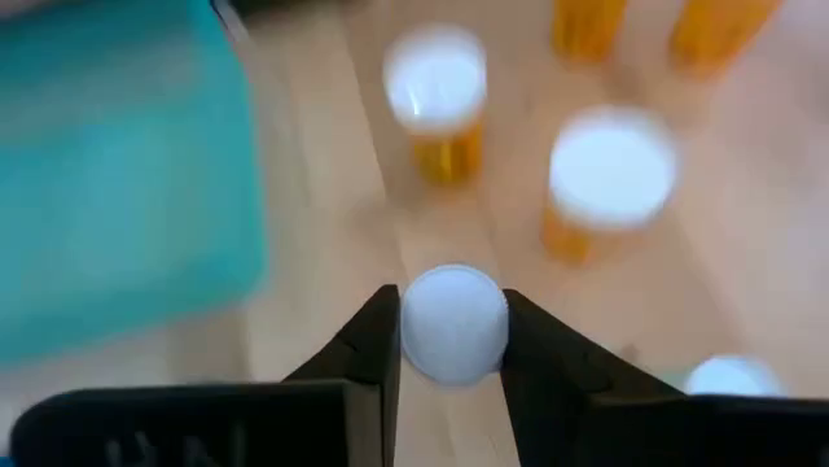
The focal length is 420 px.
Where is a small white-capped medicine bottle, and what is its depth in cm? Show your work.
Pixel: (435, 57)
Opposite edges: (390, 104), (485, 104)
Span in pixels = 485 - 390 = 95 px
True span ≈ 4.3 cm
Depth = focal length * true span / span in pixels = 420 * 4.3 / 95 = 19.0 cm
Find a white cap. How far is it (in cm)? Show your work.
Pixel: (456, 315)
Opposite edges: (454, 265), (454, 384)
Span in pixels = 384 - 265 = 119 px
True span ≈ 2.7 cm
Depth = focal length * true span / span in pixels = 420 * 2.7 / 119 = 9.5 cm
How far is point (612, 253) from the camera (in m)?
0.212
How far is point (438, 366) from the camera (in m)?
0.094
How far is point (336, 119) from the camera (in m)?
0.270
